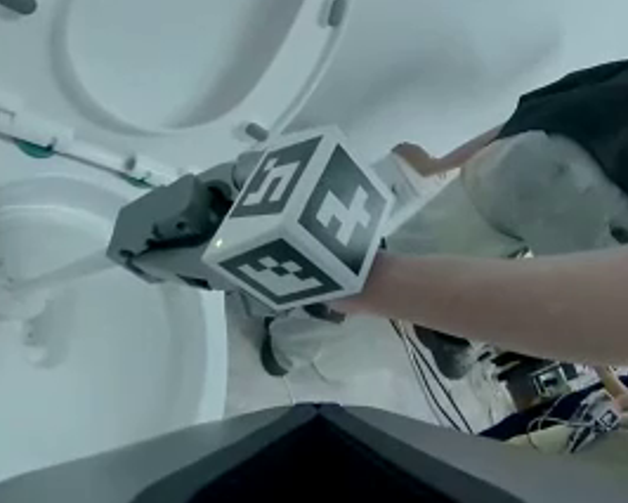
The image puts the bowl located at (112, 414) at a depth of 16.1 inches.
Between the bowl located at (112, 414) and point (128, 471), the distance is 17.3 inches.
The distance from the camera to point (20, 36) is 9.6 inches.
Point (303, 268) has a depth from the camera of 7.1 inches.
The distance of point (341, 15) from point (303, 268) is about 14.6 inches.
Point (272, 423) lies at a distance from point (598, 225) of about 24.8 inches.
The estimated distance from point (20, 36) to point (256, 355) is 39.9 inches.
